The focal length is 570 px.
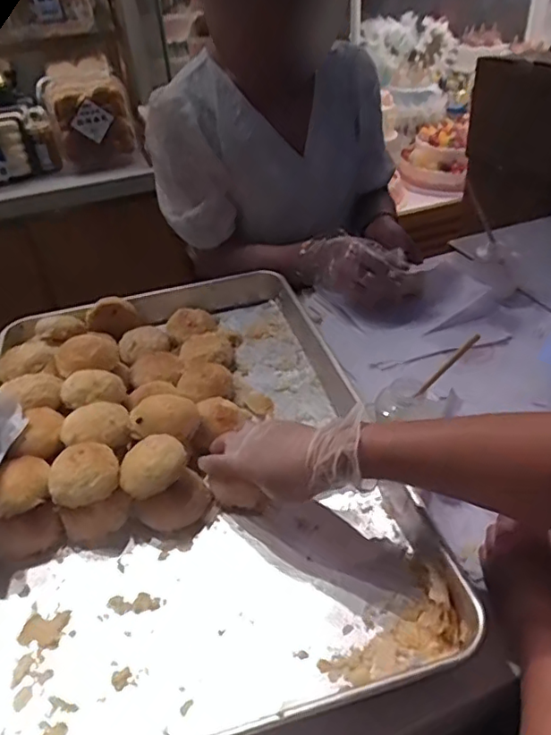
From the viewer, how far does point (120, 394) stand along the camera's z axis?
2.081 feet

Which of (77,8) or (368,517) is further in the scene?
(77,8)

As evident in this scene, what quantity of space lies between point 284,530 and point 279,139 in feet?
1.925

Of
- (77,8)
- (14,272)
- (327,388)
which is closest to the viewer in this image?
(327,388)

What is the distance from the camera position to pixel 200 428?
1.991ft

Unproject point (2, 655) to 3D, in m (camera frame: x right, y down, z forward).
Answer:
(-0.216, 0.228, 0.449)

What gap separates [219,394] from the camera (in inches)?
25.73

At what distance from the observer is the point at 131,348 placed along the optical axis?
73.5cm

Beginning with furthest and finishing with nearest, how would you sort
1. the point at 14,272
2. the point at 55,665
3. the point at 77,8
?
1. the point at 14,272
2. the point at 77,8
3. the point at 55,665

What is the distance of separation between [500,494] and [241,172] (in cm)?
65.0

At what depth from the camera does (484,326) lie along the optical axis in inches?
29.58

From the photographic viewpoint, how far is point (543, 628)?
39.3 cm

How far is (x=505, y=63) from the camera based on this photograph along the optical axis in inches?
36.95

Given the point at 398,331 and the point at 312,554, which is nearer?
the point at 312,554

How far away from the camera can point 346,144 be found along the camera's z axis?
0.869m

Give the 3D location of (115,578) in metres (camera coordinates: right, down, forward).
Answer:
(-0.142, 0.187, 0.503)

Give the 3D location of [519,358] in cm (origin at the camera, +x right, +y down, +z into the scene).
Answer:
(29.7, -1.1, 69.1)

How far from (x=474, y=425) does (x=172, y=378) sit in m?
0.390

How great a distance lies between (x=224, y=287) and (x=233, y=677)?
540 mm

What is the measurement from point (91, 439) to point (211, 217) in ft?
1.428

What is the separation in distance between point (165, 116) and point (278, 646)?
2.345 feet

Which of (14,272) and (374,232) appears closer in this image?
(374,232)

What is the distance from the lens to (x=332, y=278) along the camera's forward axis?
78.9 cm
